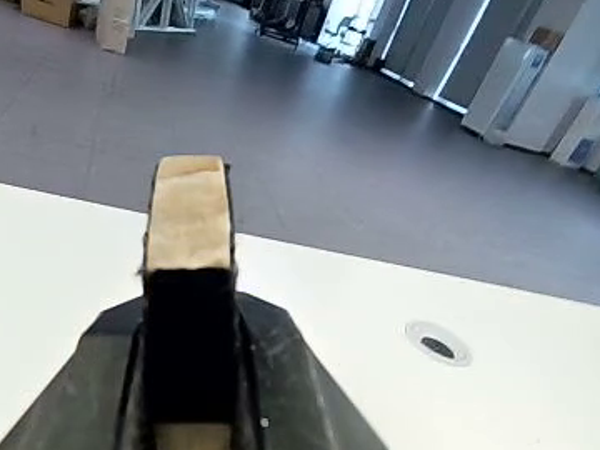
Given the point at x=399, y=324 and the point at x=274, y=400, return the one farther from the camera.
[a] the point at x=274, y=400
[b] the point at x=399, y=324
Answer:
b
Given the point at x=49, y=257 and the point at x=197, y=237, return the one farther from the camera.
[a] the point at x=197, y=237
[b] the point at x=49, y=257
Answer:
b
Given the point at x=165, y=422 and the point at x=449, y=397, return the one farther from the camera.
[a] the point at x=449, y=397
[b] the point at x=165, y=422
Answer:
a
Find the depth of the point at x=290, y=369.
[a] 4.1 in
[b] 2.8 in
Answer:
b
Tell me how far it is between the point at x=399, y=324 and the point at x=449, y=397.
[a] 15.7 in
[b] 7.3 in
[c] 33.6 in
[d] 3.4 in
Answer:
d
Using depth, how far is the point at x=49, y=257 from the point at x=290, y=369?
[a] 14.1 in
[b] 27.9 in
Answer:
a
